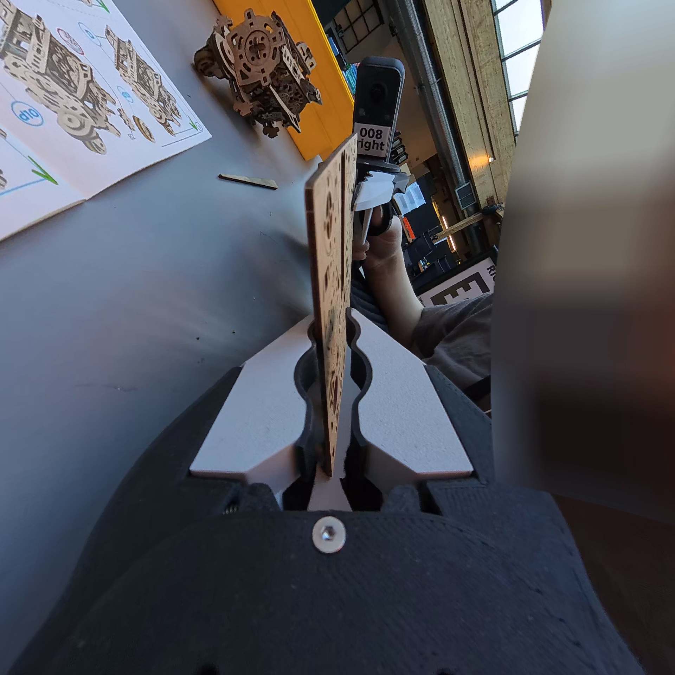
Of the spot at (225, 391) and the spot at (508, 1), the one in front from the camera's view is the spot at (225, 391).
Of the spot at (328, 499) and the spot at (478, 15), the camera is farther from the spot at (478, 15).
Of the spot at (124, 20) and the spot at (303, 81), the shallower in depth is the spot at (124, 20).
